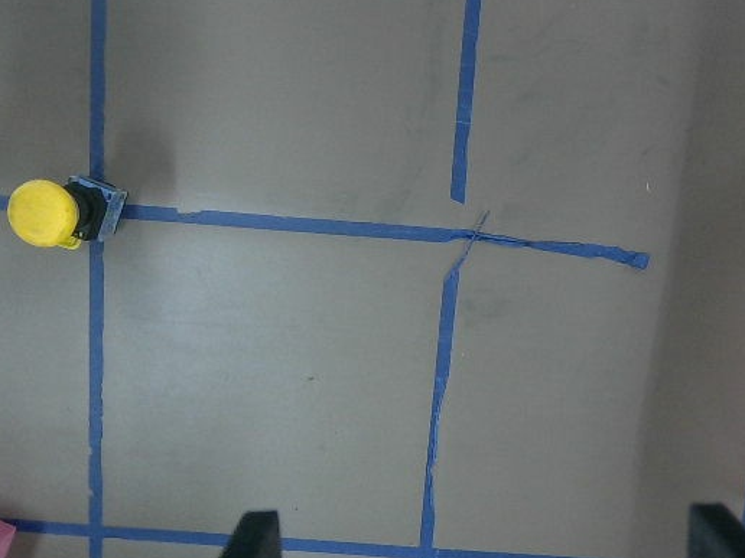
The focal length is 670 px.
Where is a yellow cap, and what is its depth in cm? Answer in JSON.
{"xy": [44, 214], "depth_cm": 37.5}
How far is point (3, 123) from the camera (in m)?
0.44
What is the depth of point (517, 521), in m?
0.49
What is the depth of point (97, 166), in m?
0.45
